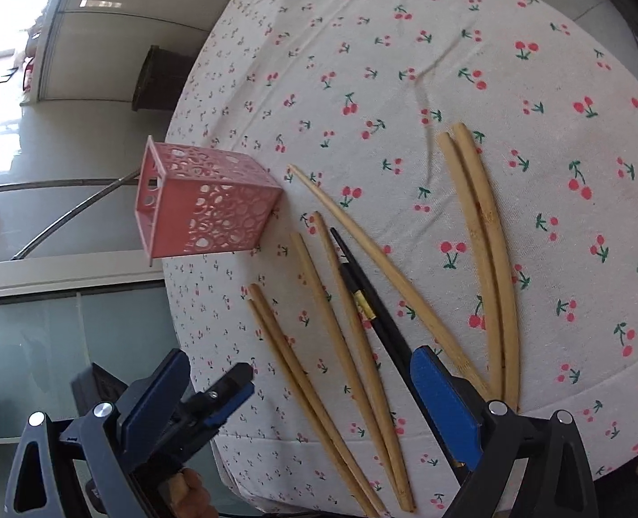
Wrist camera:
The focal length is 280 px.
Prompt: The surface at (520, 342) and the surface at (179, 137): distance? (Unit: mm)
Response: 495 mm

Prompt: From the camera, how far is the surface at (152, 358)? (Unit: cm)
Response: 42.7 cm

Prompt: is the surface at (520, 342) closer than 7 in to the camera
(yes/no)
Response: yes

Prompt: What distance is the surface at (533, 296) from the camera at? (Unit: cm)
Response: 10.3 cm

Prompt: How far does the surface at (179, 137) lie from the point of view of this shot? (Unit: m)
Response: 0.384 m

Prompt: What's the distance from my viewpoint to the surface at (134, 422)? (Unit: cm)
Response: 5.7 cm

